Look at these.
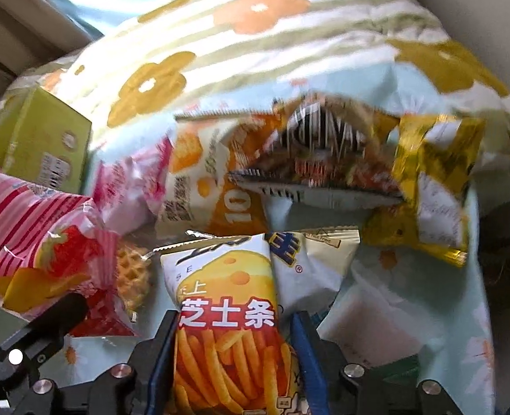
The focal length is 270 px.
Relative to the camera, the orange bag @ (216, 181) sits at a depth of 20.0 centimetres.
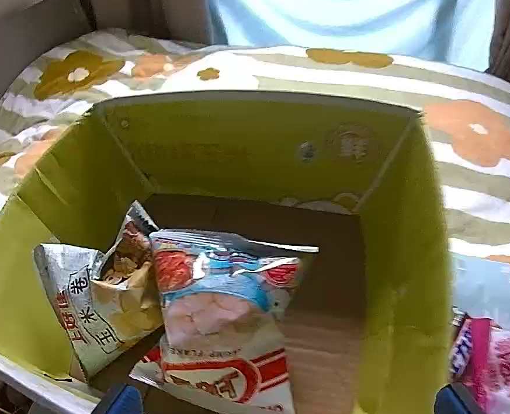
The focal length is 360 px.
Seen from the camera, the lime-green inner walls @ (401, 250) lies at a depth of 23.2 centimetres.
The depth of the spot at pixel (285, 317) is 27.4 centimetres.
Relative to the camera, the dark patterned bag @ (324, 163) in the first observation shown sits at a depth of 17.0 centimetres.
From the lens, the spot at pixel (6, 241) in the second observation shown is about 23.8 centimetres away.
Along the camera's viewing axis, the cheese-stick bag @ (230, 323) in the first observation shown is 8.4 centimetres out.
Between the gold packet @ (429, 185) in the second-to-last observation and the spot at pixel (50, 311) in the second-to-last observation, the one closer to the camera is the spot at pixel (50, 311) in the second-to-last observation.
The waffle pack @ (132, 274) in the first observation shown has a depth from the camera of 22.2 centimetres.
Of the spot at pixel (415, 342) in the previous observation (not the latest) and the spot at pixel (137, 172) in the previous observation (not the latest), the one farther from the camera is the spot at pixel (137, 172) in the previous observation (not the latest).
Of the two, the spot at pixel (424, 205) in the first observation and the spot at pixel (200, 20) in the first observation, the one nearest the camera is the spot at pixel (424, 205) in the first observation.
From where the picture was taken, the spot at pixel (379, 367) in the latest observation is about 21.2 centimetres away.
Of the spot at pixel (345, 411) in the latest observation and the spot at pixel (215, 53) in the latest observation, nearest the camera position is the spot at pixel (345, 411) in the latest observation.
